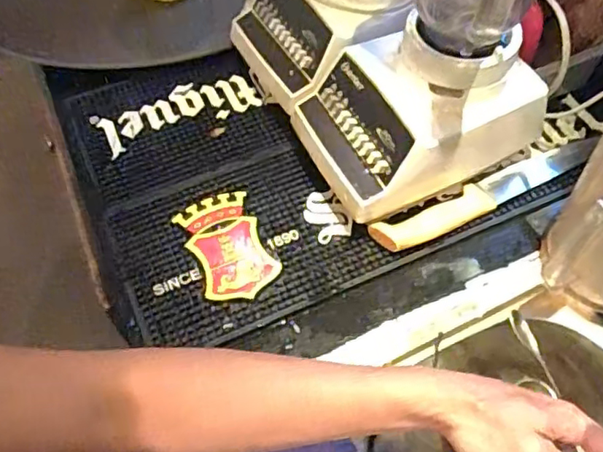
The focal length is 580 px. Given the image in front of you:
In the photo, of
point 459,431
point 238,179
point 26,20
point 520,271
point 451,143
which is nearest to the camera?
point 459,431

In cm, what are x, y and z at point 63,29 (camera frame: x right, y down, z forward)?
(-46.7, -38.6, 112.3)

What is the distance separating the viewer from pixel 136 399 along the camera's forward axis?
0.361 m

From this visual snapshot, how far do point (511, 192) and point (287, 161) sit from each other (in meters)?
0.250

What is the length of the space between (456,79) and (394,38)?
4.23 inches

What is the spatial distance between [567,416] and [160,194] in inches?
17.85

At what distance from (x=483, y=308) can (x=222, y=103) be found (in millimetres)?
392

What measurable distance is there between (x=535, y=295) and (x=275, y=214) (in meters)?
0.274

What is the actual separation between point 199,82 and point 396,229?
0.329m

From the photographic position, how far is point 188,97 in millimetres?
727

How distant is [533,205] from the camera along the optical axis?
0.621m

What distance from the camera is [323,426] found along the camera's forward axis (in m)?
0.389

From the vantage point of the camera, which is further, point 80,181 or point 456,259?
point 80,181

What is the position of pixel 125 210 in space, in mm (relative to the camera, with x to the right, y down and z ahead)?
(-197, -18, 639)

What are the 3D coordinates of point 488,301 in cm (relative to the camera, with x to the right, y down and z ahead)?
(18.4, 7.4, 56.9)

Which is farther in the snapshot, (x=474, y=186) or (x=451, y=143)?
(x=474, y=186)

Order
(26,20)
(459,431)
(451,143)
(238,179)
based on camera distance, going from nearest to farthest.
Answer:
(459,431) → (451,143) → (238,179) → (26,20)

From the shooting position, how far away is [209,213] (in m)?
0.621

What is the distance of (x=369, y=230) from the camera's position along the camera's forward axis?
0.585 metres

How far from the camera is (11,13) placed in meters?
1.061

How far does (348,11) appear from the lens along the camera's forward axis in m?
0.629

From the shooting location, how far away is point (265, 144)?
687 millimetres

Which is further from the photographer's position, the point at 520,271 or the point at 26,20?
the point at 26,20
